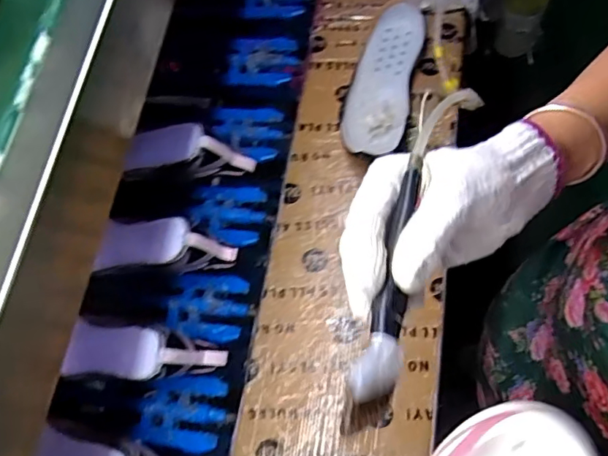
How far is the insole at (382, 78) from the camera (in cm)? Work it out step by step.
Endpoints: (403, 1), (365, 155)
Physical size ≈ 22.1 cm
Size in pixels = √((403 - 365)² + (155 - 1)²) = 159 px
Focal length ≈ 540 px
Distance = focal length · physical size / size in pixels = 540 · 22.1 / 159 = 75.1 cm
